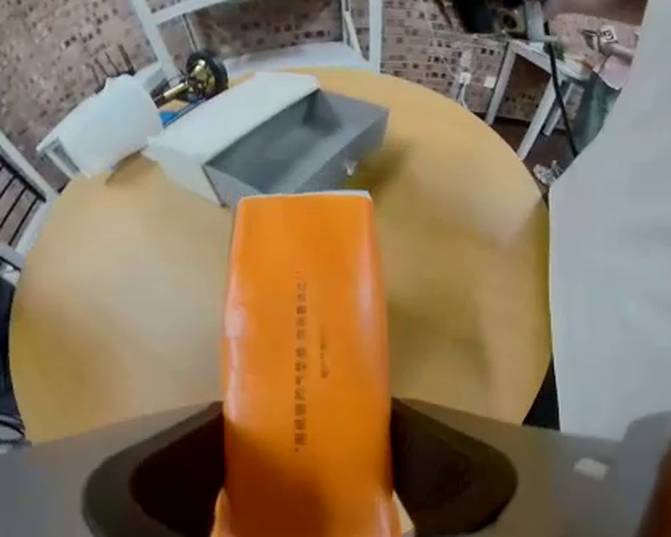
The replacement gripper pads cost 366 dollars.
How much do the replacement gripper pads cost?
The replacement gripper pads cost 366 dollars.
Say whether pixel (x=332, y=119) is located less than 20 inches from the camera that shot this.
yes
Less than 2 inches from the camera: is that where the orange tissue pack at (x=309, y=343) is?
no
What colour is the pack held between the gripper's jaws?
Orange
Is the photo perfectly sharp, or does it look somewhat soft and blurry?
Somewhat soft and blurry
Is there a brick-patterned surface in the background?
Yes, there is
